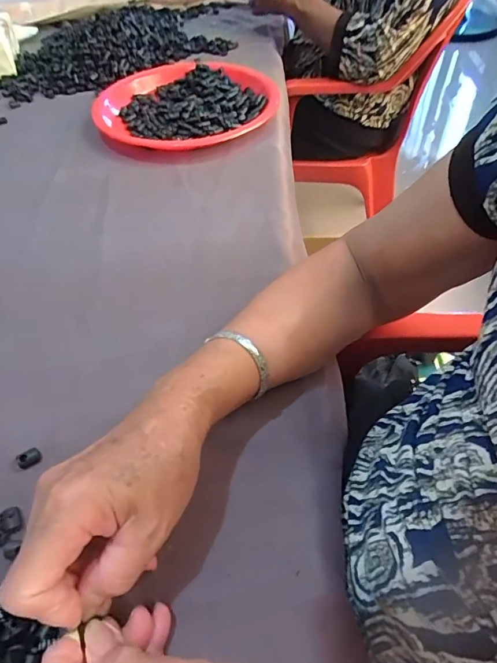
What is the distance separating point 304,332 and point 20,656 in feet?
0.83

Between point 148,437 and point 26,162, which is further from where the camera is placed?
point 26,162

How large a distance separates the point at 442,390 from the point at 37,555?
26.8cm

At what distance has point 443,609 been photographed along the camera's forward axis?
0.805 ft

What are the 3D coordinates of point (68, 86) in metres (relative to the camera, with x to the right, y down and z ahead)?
(-0.295, -0.401, 0.728)

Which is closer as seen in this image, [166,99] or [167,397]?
[167,397]

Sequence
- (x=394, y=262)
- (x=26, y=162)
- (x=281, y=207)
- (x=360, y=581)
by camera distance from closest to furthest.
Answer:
(x=360, y=581) → (x=394, y=262) → (x=281, y=207) → (x=26, y=162)

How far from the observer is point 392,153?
963mm

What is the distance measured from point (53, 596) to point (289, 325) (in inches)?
8.16

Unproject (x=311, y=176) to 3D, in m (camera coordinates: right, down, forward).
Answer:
(0.133, -0.330, 0.947)

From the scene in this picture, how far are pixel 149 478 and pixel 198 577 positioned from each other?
0.09 metres

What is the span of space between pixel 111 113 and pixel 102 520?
1.949ft

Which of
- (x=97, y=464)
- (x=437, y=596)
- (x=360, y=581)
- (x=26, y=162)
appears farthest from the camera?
(x=26, y=162)

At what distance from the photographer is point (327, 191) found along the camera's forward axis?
4.309ft

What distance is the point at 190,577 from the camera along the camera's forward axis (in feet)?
0.89

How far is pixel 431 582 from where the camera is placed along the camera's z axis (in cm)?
25.0

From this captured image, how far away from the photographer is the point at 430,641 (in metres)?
0.25

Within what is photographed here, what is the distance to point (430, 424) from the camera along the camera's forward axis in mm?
304

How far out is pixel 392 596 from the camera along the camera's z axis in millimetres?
267

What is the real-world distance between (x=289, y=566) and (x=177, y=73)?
718 millimetres

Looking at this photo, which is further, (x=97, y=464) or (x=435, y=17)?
(x=435, y=17)

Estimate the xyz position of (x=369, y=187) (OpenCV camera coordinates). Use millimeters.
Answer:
(278, -331, 1022)

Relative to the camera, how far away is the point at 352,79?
0.75 m
